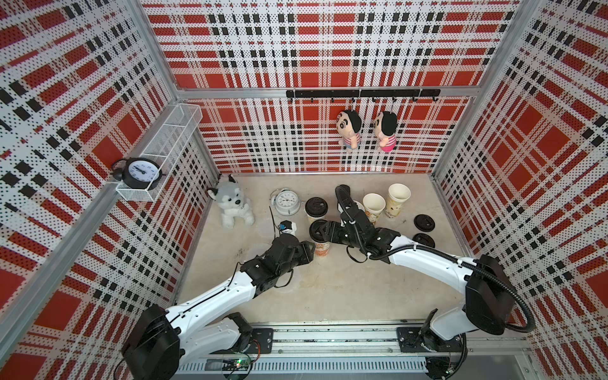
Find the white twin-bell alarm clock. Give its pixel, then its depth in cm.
(285, 202), 107.1 cm
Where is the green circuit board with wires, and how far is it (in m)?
(234, 369), 0.727 m
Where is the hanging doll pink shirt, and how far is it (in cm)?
(385, 127), 95.9 cm
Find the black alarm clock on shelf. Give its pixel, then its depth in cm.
(144, 174), 65.6 cm
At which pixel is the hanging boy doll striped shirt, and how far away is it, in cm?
(349, 123), 92.6 cm
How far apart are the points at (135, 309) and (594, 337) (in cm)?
124.6
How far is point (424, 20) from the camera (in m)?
0.752
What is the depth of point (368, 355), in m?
0.724
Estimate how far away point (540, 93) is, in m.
0.697
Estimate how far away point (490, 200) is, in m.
0.894
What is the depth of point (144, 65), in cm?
77.1
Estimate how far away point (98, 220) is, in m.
0.569
